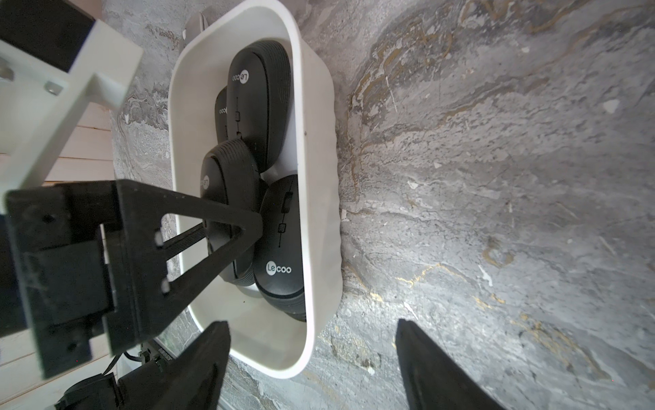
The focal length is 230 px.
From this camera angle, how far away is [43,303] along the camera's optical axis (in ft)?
0.246

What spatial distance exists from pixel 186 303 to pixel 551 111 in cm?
20.6

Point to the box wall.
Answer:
(319,178)

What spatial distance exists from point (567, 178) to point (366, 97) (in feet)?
0.417

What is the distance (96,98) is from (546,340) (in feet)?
0.868

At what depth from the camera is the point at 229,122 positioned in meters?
0.186

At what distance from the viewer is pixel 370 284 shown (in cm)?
18.7

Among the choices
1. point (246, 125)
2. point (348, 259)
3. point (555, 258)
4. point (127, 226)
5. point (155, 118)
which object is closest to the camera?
point (127, 226)

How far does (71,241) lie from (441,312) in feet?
0.657

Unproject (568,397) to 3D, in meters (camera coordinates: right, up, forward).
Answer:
(0.140, -0.100, 0.127)

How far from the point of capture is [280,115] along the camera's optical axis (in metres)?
0.163

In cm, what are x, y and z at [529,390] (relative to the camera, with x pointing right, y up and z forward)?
(12.8, -10.4, 13.6)

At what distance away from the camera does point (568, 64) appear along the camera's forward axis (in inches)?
4.61

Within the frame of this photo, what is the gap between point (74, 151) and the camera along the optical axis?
518 mm

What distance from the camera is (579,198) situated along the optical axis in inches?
4.67

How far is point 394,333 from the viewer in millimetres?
180

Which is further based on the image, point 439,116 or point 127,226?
point 439,116

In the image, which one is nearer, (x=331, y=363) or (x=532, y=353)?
(x=532, y=353)
